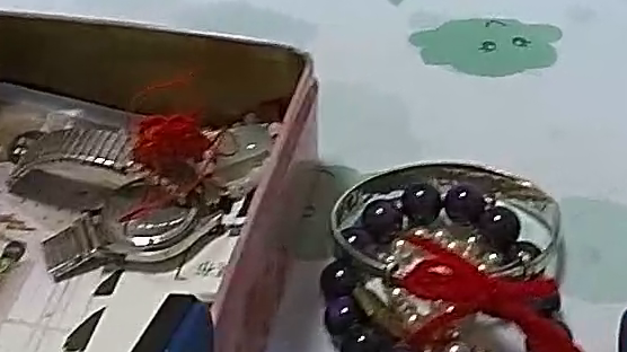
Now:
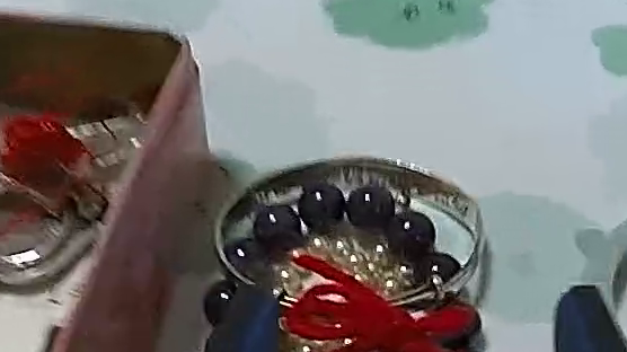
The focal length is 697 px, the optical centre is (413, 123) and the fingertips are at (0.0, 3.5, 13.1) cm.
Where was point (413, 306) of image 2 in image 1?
[507, 278]
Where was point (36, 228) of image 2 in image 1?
[164, 214]
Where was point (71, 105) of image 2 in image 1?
[189, 112]
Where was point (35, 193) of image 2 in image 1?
[165, 183]
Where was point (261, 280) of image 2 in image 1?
[374, 259]
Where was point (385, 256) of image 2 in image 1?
[477, 245]
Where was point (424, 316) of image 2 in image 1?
[516, 286]
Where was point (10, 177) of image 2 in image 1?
[144, 167]
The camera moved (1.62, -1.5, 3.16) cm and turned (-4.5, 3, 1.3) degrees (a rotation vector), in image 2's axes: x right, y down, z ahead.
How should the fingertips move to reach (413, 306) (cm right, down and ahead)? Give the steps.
Match in image 1: (507, 278)
Lens distortion: small
Corrected for the turn = (507, 278) rotated by (4.5, -3, -1.3) degrees = (472, 219)
Shift in y = 219 - 306 = -87 px
Pixels from centre = 219 - 123 = 96 px
Depth = (focal length × move down - pixels from centre × move ahead) / shift = (697 × (-1.5) - 96 × 3.16) / (-87) = (-1045.5 - 303.36) / (-87) = -1348.86 / (-87) = 15.5 cm
Right of the camera = (x - centre x) × depth / focal length = (413 - 413) × 15.5 / 697 = 0.0 cm
Down from the camera = (y - centre y) × depth / focal length = (306 - 123) × 15.5 / 697 = 4.1 cm
From the fingertips = (right, down, depth) - fingertips = (0.0, 4.1, 15.5) - (0.0, 3.5, 13.1) = (0.0, 0.6, 2.4) cm
If I closed now, would that point be between the fingertips? no
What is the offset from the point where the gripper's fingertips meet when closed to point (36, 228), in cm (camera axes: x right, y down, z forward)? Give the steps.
Match in image 1: (164, 214)
Lens distortion: too large to triangulate
Depth ≈ 17.2 cm
Right of the camera ≈ -10.5 cm
Down from the camera ≈ 2.9 cm
From the fingertips = (right, down, depth) - fingertips = (-10.5, 2.9, 17.2) - (0.0, 3.5, 13.1) = (-10.5, -0.6, 4.1) cm
If I closed now, would that point be between the fingertips? no
